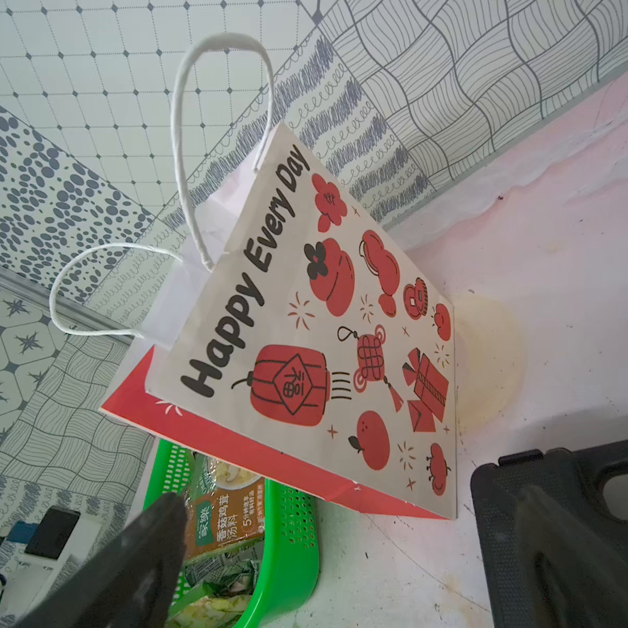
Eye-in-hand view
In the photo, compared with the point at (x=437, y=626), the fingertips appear higher.
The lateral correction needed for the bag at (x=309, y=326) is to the left.
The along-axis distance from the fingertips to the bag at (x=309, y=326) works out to 14 cm.
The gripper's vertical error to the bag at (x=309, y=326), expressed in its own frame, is 3 cm down.
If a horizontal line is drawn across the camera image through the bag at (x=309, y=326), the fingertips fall below it.
